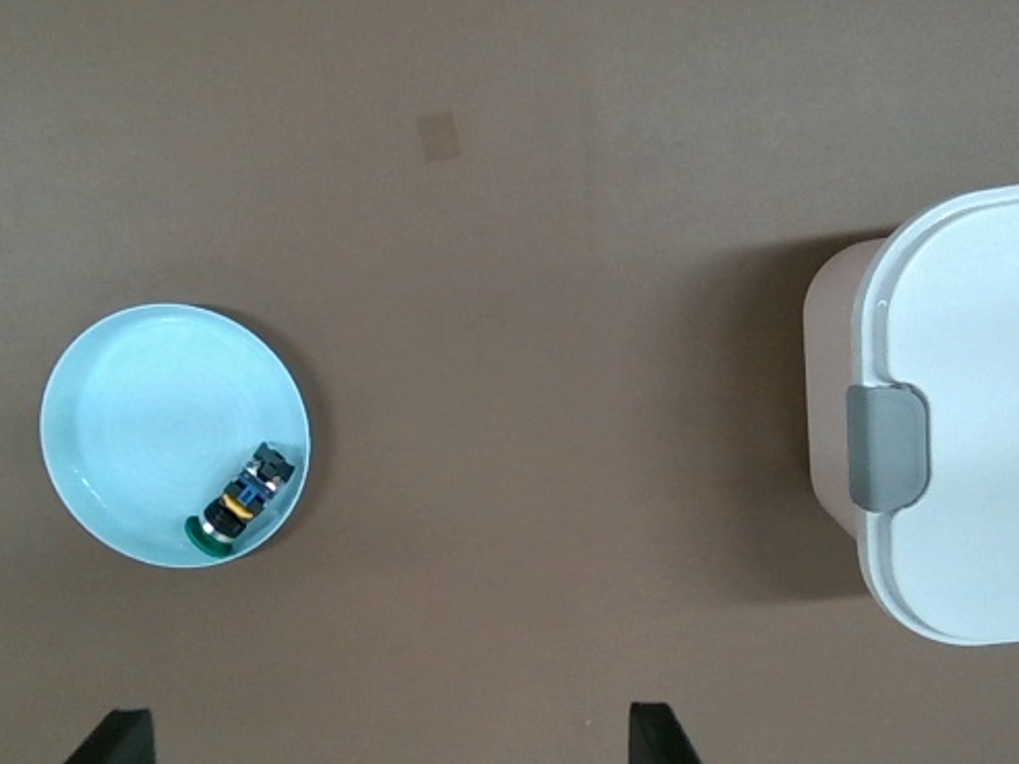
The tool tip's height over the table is 0.401 m.
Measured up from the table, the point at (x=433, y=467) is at 0.000 m.
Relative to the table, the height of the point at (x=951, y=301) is 0.156 m.
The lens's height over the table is 0.551 m.
